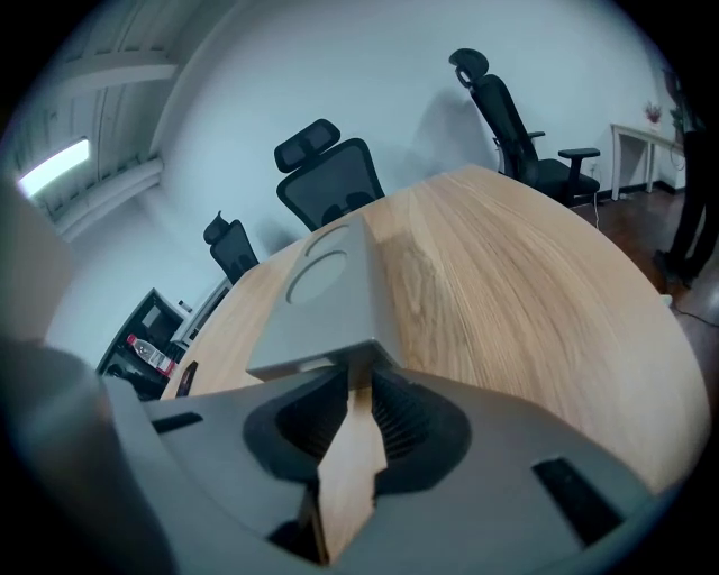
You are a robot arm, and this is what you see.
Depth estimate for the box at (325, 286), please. about 15.1 centimeters
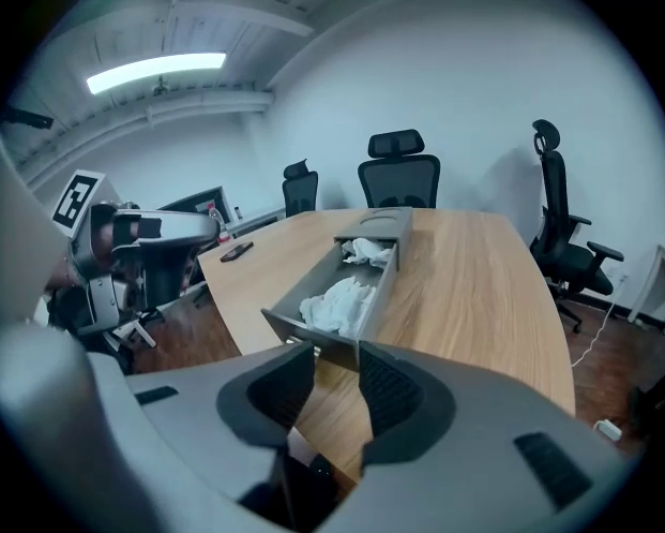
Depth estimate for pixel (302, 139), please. about 173.6 centimeters
